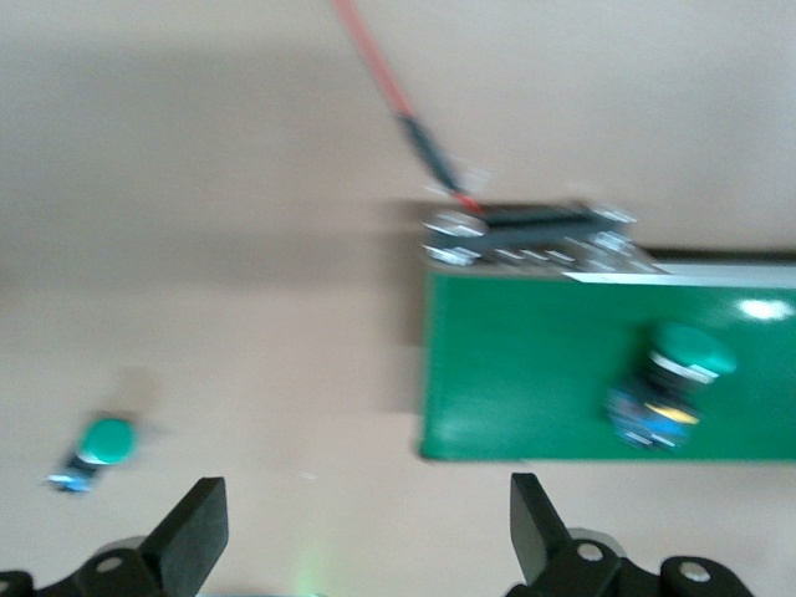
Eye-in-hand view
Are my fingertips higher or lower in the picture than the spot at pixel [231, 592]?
higher
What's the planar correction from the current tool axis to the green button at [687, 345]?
right 0.180 meters / up 0.027 meters
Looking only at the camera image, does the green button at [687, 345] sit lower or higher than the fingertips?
higher
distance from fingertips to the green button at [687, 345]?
0.221 meters
